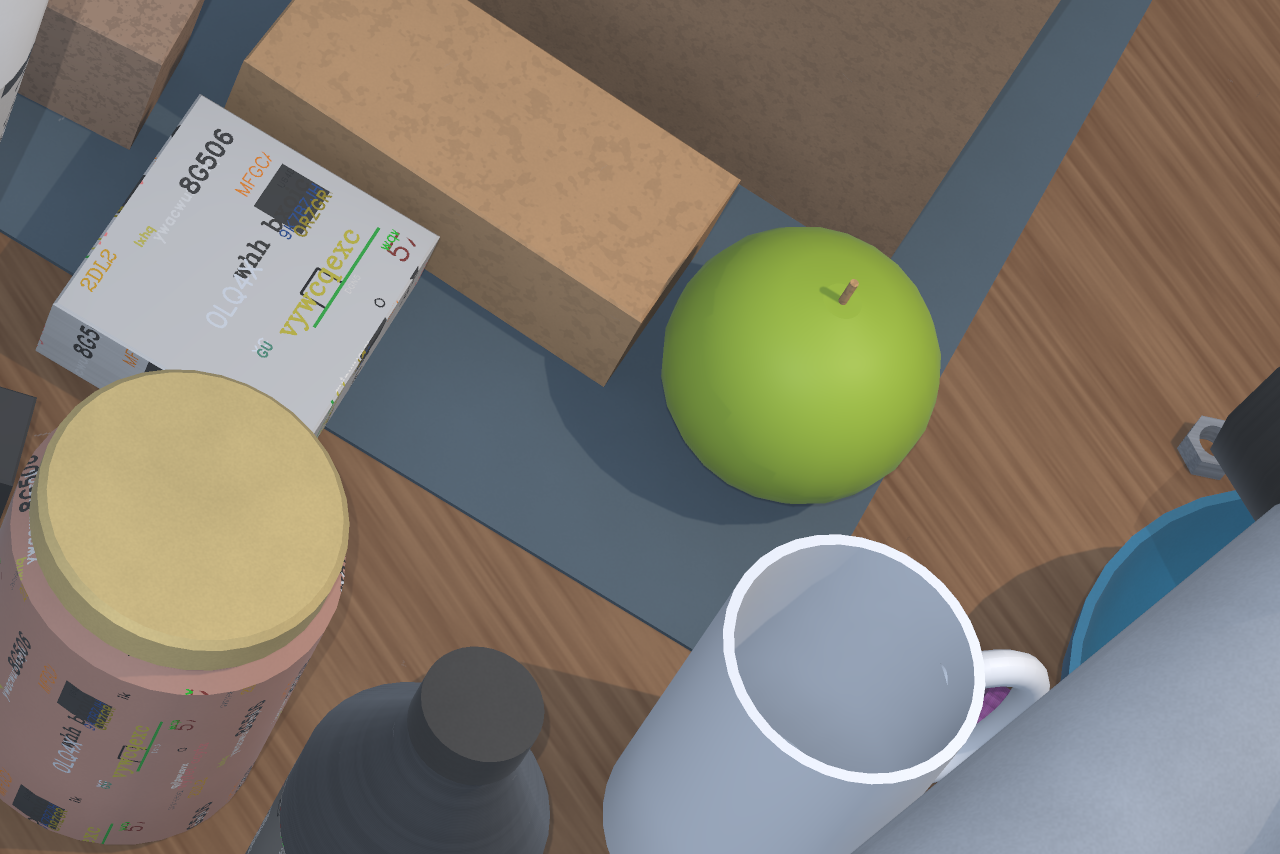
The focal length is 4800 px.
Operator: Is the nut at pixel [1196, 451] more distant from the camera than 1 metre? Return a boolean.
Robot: true
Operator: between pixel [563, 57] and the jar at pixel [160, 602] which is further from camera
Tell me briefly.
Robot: Pixel [563, 57] lies farther out.
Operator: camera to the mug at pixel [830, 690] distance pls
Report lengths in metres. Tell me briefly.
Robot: About 1.32 metres.
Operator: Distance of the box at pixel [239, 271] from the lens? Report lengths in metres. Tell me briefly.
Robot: I'd estimate 1.34 metres.
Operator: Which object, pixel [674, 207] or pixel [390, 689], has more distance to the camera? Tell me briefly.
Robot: Pixel [674, 207] is the farther one.
